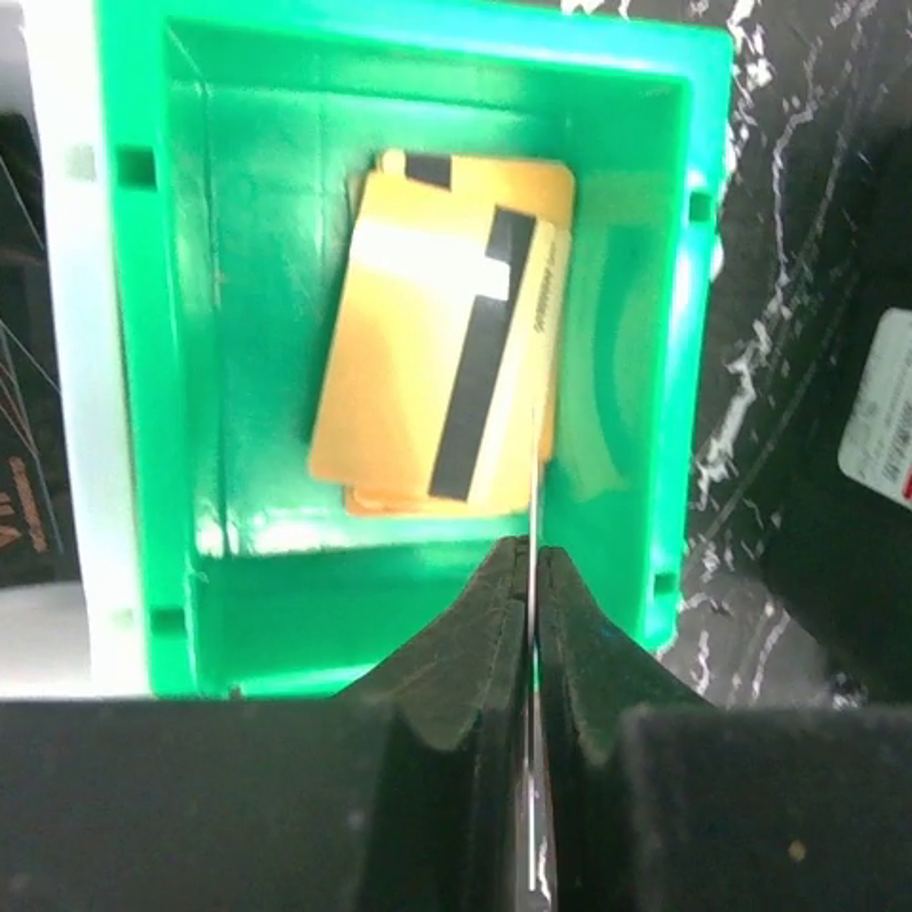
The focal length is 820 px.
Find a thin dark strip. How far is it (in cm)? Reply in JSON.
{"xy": [510, 223], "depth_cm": 22.9}
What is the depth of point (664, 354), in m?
0.18
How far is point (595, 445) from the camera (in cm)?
22.3
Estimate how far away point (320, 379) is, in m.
0.23
